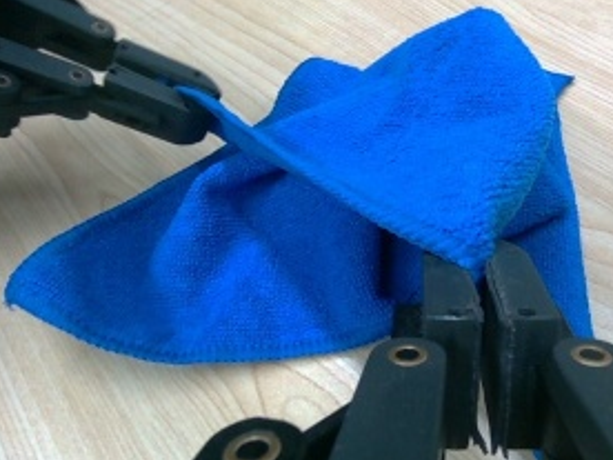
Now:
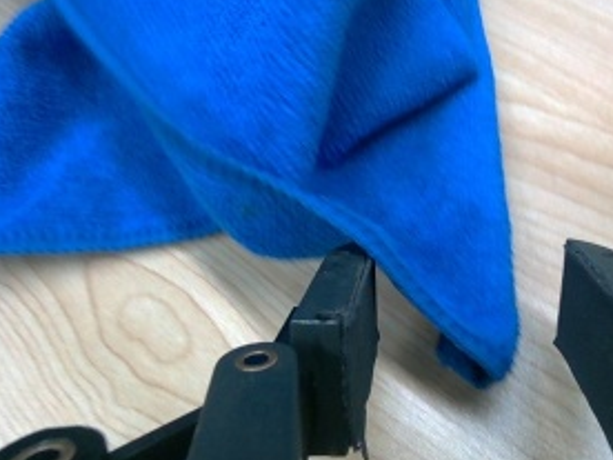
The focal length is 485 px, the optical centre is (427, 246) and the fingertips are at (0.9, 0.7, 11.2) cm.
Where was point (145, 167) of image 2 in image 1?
[297, 287]
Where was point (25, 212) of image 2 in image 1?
[211, 326]
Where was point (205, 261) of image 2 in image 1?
[347, 370]
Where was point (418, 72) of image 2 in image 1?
[526, 207]
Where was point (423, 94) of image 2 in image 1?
[526, 222]
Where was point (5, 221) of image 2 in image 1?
[197, 333]
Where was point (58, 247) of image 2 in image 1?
[237, 357]
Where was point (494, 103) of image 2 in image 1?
[578, 233]
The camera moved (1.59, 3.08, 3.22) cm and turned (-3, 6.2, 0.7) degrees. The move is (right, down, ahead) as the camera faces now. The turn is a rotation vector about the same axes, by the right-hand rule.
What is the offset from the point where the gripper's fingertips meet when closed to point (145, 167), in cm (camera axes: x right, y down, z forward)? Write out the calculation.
Match in image 1: (297, 287)
Lens distortion: small
Without the rotation = (297, 287) rotated by (3, -6.2, -0.7) degrees = (240, 264)
Shift in y = 264 - 167 = 97 px
Pixels from centre = 264 - 246 = 18 px
Depth = (focal length * move down - pixels from centre * move ahead) / shift = (485 * 3.08 - 18 * 3.22) / 97 = (1493.8 - 57.96) / 97 = 1435.84 / 97 = 14.8 cm
Right of the camera = (x - centre x) * depth / focal length = (145 - 427) * 14.8 / 485 = -8.6 cm
Down from the camera = (y - centre y) * depth / focal length = (167 - 246) * 14.8 / 485 = -2.4 cm
Offset = (right, down, depth) - fingertips = (-8.6, -2.4, 14.8) - (0.9, 0.7, 11.2) = (-9.5, -3.1, 3.6) cm
Between the fingers? no
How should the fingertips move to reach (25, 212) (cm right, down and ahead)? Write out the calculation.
Match in image 1: (211, 326)
Lens distortion: small
Without the rotation = (211, 326) rotated by (3, -6.2, -0.7) degrees = (148, 307)
Shift in x = 148 - 25 = 123 px
Pixels from centre = 148 - 427 = -279 px
Depth = (focal length * move right - pixels from centre * move ahead) / shift = (485 * 1.59 - (-279) * 3.22) / 123 = (771.15 - (-898.38)) / 123 = 1669.53 / 123 = 13.6 cm
Right of the camera = (x - centre x) * depth / focal length = (25 - 427) * 13.6 / 485 = -11.3 cm
Down from the camera = (y - centre y) * depth / focal length = (212 - 246) * 13.6 / 485 = -1.0 cm
Offset = (right, down, depth) - fingertips = (-11.3, -1.0, 13.6) - (0.9, 0.7, 11.2) = (-12.2, -1.7, 2.4) cm
Between the fingers? no
